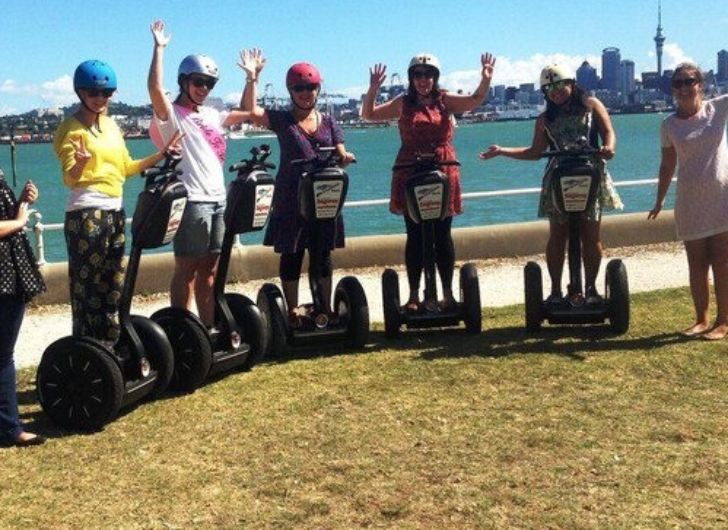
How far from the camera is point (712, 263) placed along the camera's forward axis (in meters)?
6.64

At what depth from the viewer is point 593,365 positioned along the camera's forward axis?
19.2 ft

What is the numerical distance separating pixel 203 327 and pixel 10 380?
1144 millimetres

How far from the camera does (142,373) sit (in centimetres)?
508

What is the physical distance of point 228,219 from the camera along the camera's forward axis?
5.74m

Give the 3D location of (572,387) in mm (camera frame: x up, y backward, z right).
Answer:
(-680, -5391, 1159)

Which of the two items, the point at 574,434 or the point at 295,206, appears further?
the point at 295,206

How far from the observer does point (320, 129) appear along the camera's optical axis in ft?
20.5

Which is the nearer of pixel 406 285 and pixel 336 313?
pixel 336 313

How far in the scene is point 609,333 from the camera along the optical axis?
21.9 ft

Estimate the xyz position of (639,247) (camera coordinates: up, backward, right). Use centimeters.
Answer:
(22, -1185, 337)

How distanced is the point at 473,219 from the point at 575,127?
25694 millimetres

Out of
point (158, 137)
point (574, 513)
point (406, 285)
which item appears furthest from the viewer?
point (406, 285)

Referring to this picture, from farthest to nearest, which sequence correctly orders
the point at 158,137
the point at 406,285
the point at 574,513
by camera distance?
the point at 406,285 > the point at 158,137 > the point at 574,513

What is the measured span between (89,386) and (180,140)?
154 centimetres

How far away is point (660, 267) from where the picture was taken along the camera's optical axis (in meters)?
10.4

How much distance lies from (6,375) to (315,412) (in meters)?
1.59

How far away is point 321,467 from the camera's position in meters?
4.28

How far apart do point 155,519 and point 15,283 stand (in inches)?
53.8

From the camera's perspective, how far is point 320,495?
397 cm

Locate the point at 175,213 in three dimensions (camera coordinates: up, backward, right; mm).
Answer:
(278, -5126, -1023)

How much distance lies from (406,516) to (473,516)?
0.84 feet
